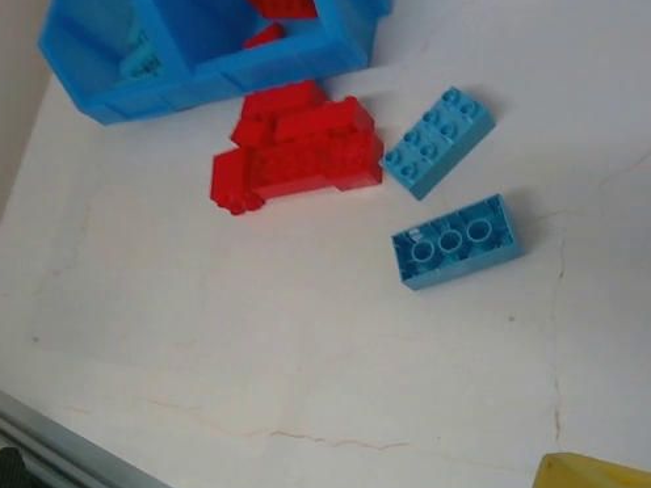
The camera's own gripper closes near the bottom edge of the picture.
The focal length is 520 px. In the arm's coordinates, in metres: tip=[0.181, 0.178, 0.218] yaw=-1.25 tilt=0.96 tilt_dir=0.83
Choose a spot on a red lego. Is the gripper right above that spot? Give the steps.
Red lego: pixel (271, 4)
Spot straight below the gripper: (515, 470)
Gap right in the picture ~ -0.135 m
Gap up in the picture ~ 0.368 m
Picture right, in the arm's axes = (cos(yaw), sin(yaw)) = (cos(-1.25), sin(-1.25)) = (0.315, -0.949)
Picture up, in the arm's axes = (-sin(yaw), cos(yaw)) = (0.949, 0.315)
Move = gap right * picture right + gap up * picture up = -0.135 * (0.315, -0.949) + 0.368 * (0.949, 0.315) = (0.307, 0.244) m
New position = tip + move = (0.181, 0.178) + (0.307, 0.244) = (0.488, 0.422) m
Length of the move = sqrt(0.307**2 + 0.244**2) = 0.392 m
Lined up (within 0.02 m)? 0.392 >= 0.02, so no
